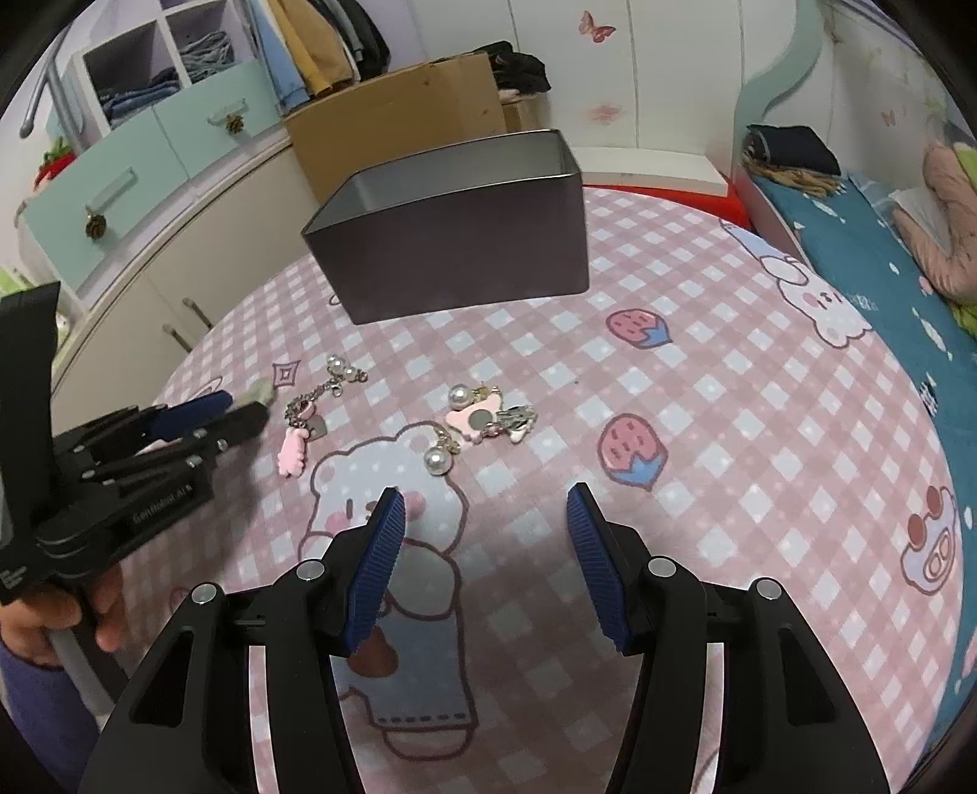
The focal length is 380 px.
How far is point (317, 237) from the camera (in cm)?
16.6
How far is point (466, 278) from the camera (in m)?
0.189
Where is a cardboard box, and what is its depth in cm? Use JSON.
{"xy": [428, 105], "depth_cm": 57.0}
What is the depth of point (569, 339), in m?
0.175
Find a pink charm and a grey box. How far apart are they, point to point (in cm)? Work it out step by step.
Pink charm: at (469, 420), depth ≈ 15.8 cm
Grey box: at (473, 222), depth ≈ 16.1 cm
Offset across the image ≈ 9.1 cm
Depth offset = 16.1 - 15.8 = 0.3 cm
Distance = sqrt(offset across the image^2 + depth offset^2) = sqrt(9.1^2 + 0.3^2) = 9.1 cm
